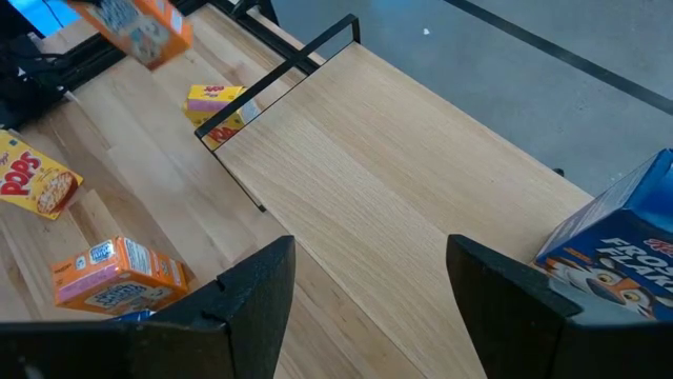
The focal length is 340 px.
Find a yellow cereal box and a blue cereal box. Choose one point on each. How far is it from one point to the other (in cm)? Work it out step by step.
Yellow cereal box: at (38, 183), depth ≈ 46.3 cm
Blue cereal box: at (606, 253), depth ≈ 17.9 cm
Difference in the image plane ≈ 55.9 cm
Depth difference = 46.3 − 17.9 = 28.4 cm
Distance = √(difference in the image plane² + depth difference²) = √(55.9² + 28.4²) = 62.7 cm
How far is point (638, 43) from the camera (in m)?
1.606
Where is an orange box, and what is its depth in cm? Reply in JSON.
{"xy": [118, 279], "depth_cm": 32.8}
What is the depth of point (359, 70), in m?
0.363
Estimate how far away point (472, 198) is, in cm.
28.9
